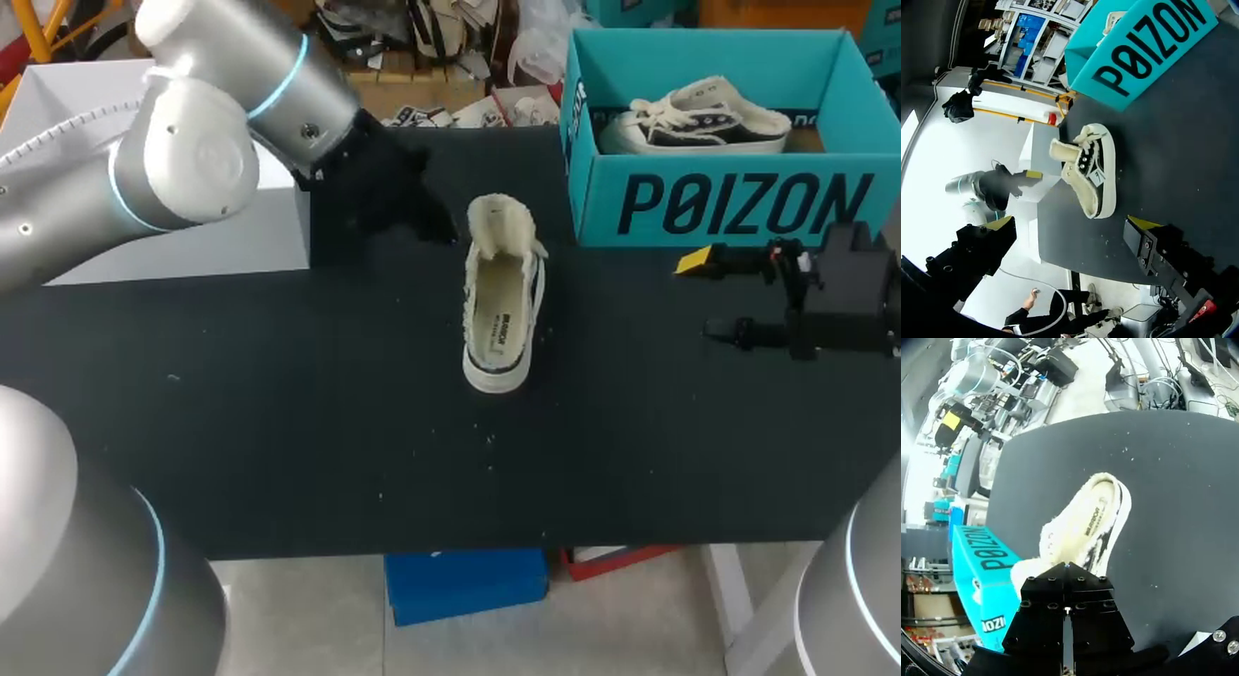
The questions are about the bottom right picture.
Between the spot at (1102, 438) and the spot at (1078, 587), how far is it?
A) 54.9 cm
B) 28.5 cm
B
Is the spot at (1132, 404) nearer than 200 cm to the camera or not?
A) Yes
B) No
A
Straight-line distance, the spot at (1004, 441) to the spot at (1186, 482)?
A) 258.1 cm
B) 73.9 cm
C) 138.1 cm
C
